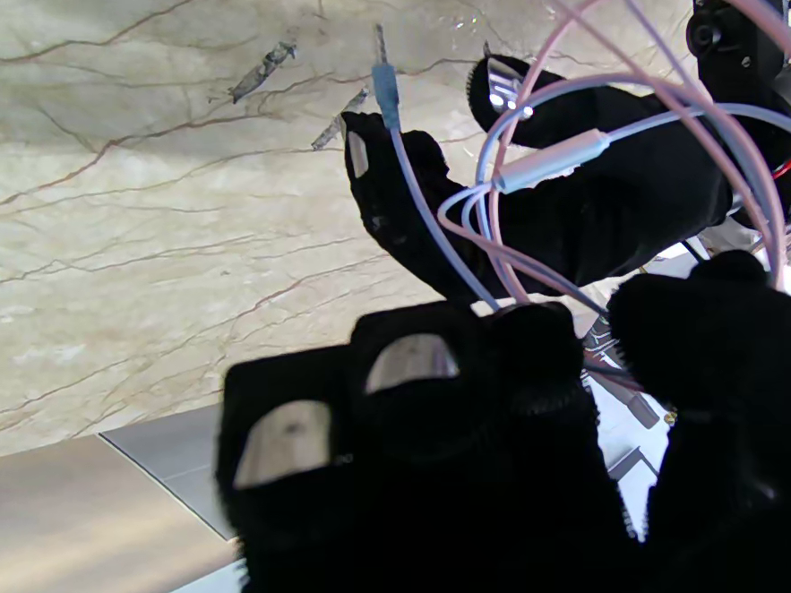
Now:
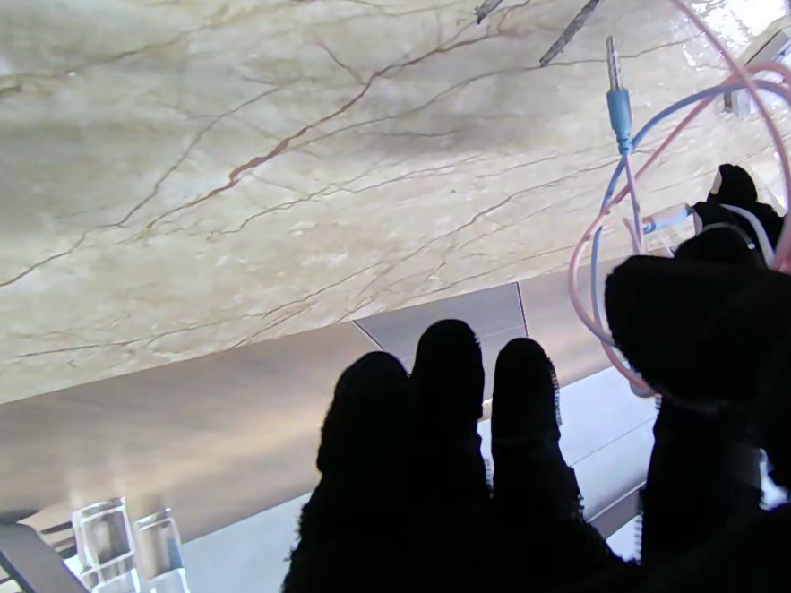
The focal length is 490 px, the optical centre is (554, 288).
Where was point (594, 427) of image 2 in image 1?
hidden
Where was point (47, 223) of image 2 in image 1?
out of view
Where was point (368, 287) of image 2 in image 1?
[118, 388]
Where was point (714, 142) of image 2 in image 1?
hidden
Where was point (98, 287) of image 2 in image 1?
out of view
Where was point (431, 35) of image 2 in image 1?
[178, 109]
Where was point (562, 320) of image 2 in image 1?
hidden
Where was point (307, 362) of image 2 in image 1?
[25, 493]
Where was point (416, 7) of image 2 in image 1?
[157, 81]
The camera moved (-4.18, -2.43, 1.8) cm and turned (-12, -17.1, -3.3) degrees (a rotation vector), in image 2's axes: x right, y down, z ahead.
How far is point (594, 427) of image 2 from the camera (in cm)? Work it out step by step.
In image 1: hidden, so can't triangulate
Depth ≈ 60.6 cm
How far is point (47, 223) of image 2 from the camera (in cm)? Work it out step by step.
In image 1: out of view, so can't triangulate
Depth ≈ 22.0 cm
